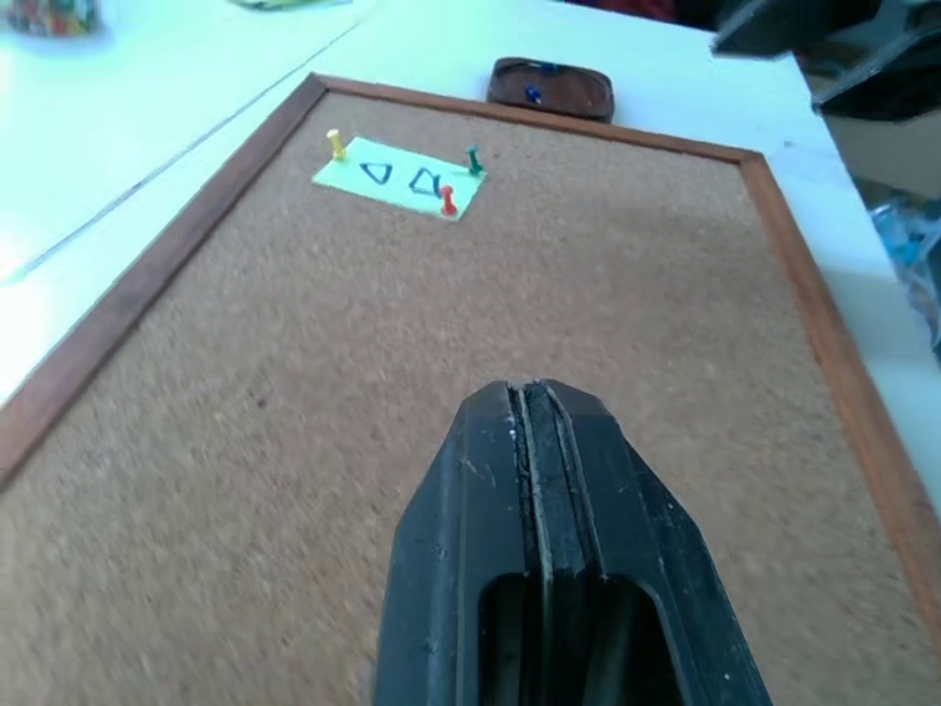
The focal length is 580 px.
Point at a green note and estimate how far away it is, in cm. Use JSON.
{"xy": [400, 177], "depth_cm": 29.6}
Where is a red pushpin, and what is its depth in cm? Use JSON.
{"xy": [449, 209], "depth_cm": 27.7}
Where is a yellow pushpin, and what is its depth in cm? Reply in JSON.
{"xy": [341, 150], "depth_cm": 30.5}
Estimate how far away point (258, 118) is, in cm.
34.9
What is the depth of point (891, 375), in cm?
25.0
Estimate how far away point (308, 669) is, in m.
0.14
